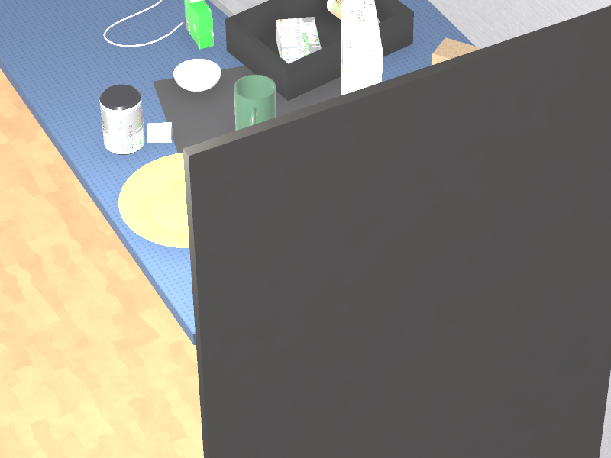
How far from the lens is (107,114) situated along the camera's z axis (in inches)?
135.80

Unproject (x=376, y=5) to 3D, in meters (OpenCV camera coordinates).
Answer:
(0.139, -0.436, 3.784)

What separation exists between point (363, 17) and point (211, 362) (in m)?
0.67

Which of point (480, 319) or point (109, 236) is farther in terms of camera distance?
point (109, 236)

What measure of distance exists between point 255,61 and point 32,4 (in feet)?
1.69

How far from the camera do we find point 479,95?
3069 mm

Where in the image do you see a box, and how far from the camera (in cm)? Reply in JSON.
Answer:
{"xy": [199, 22], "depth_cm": 370.8}

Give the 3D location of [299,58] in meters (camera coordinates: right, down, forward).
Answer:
(-0.012, -0.322, 3.654)

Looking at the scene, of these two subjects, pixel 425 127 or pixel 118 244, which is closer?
pixel 425 127

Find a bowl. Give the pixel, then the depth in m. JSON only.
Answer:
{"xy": [197, 75], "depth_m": 3.678}

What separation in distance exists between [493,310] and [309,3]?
2.525 feet

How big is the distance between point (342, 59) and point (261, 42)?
0.708 ft

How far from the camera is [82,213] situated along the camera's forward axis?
473.8cm

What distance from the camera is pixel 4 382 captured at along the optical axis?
4.31 meters

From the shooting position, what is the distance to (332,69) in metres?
3.65

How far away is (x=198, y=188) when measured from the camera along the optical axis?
2.89 metres

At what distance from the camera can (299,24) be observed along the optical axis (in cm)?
372.0

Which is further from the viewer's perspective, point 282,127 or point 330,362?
point 330,362

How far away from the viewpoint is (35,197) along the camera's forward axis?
15.701ft
